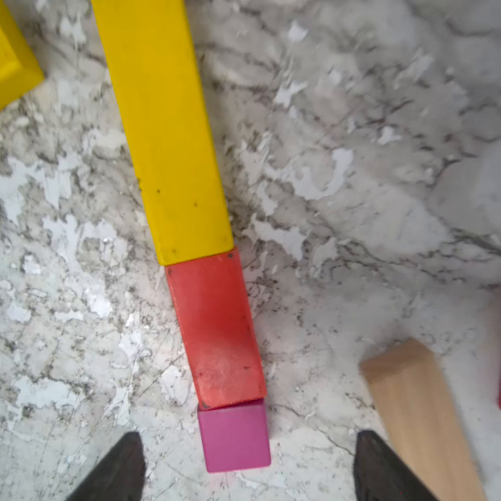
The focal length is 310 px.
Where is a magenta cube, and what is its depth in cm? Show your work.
Pixel: (234, 431)
Edges: (202, 441), (268, 432)
Span in pixels = sqrt((268 - 202)^2 + (441 - 432)^2) = 67 px
True span ≈ 2.9 cm
Distance from the camera = focal length * true span / span in pixels = 310 * 2.9 / 67 = 13.4 cm
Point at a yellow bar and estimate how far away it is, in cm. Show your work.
Pixel: (144, 27)
Edges: (126, 133), (207, 115)
Span in pixels = sqrt((207 - 126)^2 + (133 - 115)^2) = 83 px
True span ≈ 2.9 cm
Distance from the camera = focal length * true span / span in pixels = 310 * 2.9 / 83 = 10.8 cm
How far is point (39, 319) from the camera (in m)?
0.139
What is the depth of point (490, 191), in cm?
12.9
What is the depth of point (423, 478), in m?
0.143
